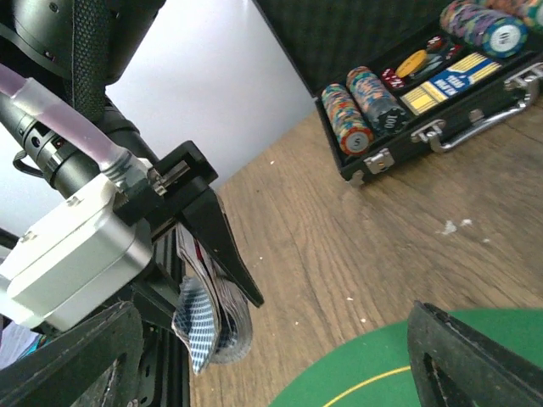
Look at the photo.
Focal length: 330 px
Estimate the distance between the camera and the spot at x=505, y=213. Measure in inches.
Answer: 11.0 in
Is the spot at x=400, y=361 farther from the camera than the spot at x=285, y=79, or is it the other way around?
Answer: The spot at x=285, y=79
Depth to the spot at x=484, y=89, please. Measure in inches.
Answer: 12.7 in
Please verify whether the lens is less than 4.8 in from the spot at x=375, y=372.
Answer: No
What depth does the camera see the spot at x=184, y=29 at? Measure in inches.
Answer: 20.9 in
What's the depth of the spot at x=481, y=87 in this frame? Measure in inches.
Answer: 12.8 in
Estimate, in the real 3D scene, the distance from the spot at x=285, y=79 to the spot at x=484, y=89. Measure in inches.
Answer: 14.1 in
